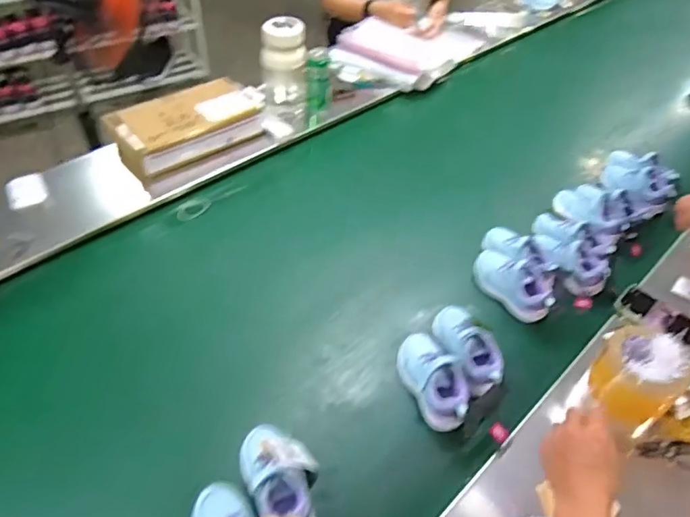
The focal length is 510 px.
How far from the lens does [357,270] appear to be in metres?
1.286

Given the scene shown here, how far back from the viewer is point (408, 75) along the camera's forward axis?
1364mm

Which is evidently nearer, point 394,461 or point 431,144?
point 394,461

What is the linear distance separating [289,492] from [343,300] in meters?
0.670

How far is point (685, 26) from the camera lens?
215.3cm

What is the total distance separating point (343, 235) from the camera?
1279 mm

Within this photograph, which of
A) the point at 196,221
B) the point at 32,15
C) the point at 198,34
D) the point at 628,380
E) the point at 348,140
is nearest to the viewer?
the point at 628,380

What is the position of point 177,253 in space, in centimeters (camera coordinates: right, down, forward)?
(-33.7, -1.0, 102.4)

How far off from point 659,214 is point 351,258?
0.680 meters

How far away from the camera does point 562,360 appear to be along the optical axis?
0.811m

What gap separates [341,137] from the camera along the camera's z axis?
1279 mm

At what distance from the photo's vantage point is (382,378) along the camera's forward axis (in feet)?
2.619

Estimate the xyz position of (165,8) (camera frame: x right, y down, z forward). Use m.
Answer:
(-0.768, -1.068, 2.171)

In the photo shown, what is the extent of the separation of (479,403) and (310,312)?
0.582m

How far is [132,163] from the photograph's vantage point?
103.9 centimetres

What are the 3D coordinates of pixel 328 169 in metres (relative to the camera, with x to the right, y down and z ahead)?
(-0.041, -0.222, 1.261)

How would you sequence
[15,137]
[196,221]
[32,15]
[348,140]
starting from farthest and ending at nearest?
[15,137] > [32,15] > [348,140] > [196,221]

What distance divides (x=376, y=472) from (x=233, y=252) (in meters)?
0.587

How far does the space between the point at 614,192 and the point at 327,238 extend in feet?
2.080

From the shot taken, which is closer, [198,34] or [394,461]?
[394,461]

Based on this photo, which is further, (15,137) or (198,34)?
(198,34)

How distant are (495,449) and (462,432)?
1.94 inches

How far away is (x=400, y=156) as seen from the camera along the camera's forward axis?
1.346 metres
